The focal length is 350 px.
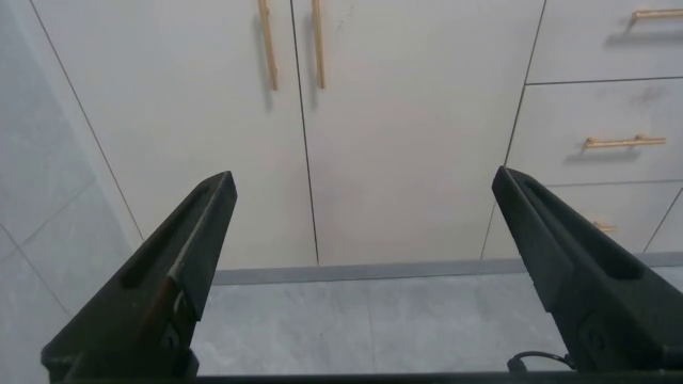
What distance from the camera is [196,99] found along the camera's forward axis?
61.9 centimetres

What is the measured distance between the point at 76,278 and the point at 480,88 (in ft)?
2.720

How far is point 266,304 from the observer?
958 mm

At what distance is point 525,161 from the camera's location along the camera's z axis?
2.362ft

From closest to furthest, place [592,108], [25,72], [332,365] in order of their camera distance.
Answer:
[25,72]
[592,108]
[332,365]

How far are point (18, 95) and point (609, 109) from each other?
3.352 feet

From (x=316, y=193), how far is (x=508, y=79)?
42.9cm

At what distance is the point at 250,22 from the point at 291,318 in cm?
70.8

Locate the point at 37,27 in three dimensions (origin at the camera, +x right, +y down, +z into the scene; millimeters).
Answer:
(-477, -266, 538)

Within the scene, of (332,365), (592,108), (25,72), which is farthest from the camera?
(332,365)

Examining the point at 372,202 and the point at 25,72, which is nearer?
the point at 25,72

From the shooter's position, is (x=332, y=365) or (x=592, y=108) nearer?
(x=592, y=108)

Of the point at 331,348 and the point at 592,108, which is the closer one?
the point at 592,108

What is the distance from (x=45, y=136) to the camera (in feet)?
1.908

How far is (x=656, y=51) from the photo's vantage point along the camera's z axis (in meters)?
0.600

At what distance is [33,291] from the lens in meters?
0.557

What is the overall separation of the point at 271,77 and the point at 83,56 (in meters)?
0.310

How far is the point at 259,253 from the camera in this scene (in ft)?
2.806

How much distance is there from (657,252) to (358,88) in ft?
2.997

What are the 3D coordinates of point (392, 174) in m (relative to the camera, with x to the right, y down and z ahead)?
(0.105, -0.047, 0.731)

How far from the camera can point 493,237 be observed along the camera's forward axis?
2.779ft

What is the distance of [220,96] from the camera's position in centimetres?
61.6

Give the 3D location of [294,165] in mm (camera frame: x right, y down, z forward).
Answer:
(-98, -63, 709)
